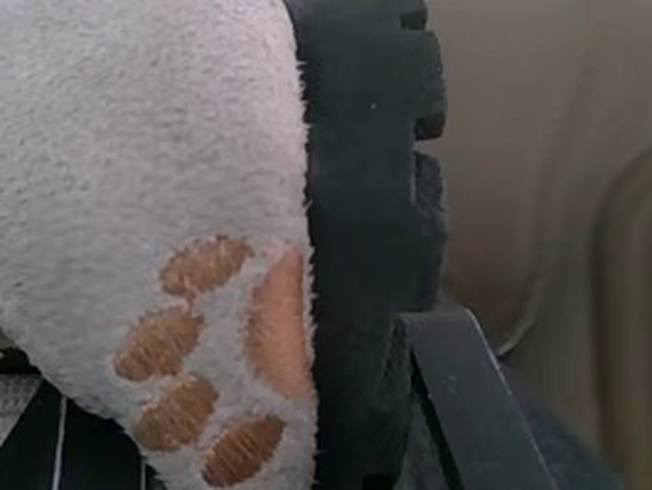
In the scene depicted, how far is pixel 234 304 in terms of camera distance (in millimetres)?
66

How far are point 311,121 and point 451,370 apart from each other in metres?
0.02

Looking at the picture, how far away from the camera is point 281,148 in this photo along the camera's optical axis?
0.07 m

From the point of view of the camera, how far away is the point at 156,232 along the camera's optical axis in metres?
0.06

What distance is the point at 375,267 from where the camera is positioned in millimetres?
72

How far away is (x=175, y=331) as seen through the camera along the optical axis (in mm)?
65

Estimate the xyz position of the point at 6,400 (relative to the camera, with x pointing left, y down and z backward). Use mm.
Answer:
(28, 13, -79)

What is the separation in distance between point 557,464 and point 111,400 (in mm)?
32

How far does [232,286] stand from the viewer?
6.6cm

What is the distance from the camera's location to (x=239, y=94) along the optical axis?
0.223 feet

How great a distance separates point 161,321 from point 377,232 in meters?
0.02

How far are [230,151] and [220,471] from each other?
0.074 ft

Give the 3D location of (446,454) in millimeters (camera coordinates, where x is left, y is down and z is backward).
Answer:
(-8, 14, -68)

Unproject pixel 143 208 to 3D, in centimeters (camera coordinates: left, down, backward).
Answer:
(1.3, -0.3, -6.4)

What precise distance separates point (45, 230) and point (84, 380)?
11mm

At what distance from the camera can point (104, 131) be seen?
66 millimetres

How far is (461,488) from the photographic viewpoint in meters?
0.07
